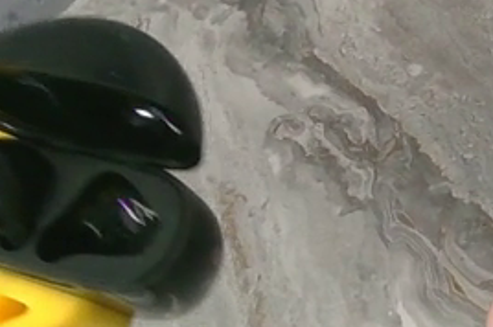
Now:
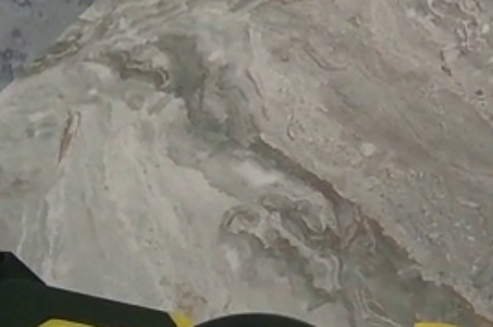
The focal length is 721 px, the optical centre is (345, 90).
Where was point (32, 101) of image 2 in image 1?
[107, 7]
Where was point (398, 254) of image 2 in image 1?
[431, 171]
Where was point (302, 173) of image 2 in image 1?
[349, 88]
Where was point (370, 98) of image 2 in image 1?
[423, 21]
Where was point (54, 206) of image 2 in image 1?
hidden
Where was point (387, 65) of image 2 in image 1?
out of view
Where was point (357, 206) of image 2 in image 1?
[398, 123]
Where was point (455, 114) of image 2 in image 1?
out of view
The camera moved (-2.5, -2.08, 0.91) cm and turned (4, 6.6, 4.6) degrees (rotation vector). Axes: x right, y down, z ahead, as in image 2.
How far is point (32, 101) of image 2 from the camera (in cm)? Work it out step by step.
Match in image 1: (107, 7)
Lens distortion: small
Corrected for the turn = (107, 7) rotated by (-4, -6.6, -4.6) degrees = (8, 79)
Shift in x = 8 − 32 = -24 px
Pixels from centre = 8 − 345 = -337 px
Depth = (focal length × move right − pixels from centre × move ahead) / shift = (721 × (-2.5) − (-337) × 0.91) / (-24) = (-1802.5 − (-306.67)) / (-24) = -1495.83 / (-24) = 62.3 cm
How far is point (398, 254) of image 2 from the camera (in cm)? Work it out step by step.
Match in image 1: (431, 171)
Lens distortion: small
Corrected for the turn = (431, 171) rotated by (-4, -6.6, -4.6) degrees = (356, 218)
Shift in x = 356 − 398 = -42 px
Pixels from centre = 356 − 345 = 11 px
Depth = (focal length × move right − pixels from centre × move ahead) / shift = (721 × (-2.5) − 11 × 0.91) / (-42) = (-1802.5 − 10.01) / (-42) = -1812.51 / (-42) = 43.2 cm
